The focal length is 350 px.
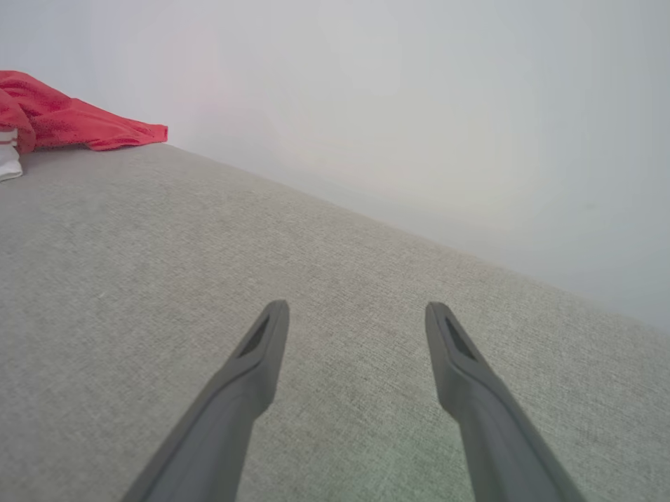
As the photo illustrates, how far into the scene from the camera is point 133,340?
171mm

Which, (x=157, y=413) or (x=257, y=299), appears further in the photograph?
(x=257, y=299)

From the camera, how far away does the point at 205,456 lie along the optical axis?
6.1cm

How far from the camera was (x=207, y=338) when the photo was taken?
17.2cm

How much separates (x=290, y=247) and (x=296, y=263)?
0.83 inches

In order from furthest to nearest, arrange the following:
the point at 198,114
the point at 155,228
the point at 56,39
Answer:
the point at 56,39
the point at 198,114
the point at 155,228

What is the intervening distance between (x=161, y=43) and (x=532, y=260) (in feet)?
2.125

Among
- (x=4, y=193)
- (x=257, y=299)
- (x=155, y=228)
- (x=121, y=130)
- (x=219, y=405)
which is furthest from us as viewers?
(x=121, y=130)

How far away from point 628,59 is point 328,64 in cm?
30.1

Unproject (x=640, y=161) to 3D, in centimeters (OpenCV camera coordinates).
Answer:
(27.1, -8.0, 29.1)

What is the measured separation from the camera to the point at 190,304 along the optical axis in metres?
0.193

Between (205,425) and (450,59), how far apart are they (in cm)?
38.8

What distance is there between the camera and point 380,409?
142 mm

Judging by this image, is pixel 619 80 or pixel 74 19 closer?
pixel 619 80

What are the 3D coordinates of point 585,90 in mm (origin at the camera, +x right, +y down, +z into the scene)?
(218, -140, 295)

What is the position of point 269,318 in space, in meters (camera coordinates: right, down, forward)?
(-0.019, 0.019, 0.098)

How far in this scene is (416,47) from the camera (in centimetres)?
36.4

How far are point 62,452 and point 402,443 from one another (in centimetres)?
13.1

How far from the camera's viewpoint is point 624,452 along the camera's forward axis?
0.127 m

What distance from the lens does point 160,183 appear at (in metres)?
0.332

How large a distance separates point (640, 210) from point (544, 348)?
0.778 feet

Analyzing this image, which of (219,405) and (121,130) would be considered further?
(121,130)

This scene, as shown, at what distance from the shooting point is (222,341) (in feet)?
0.560
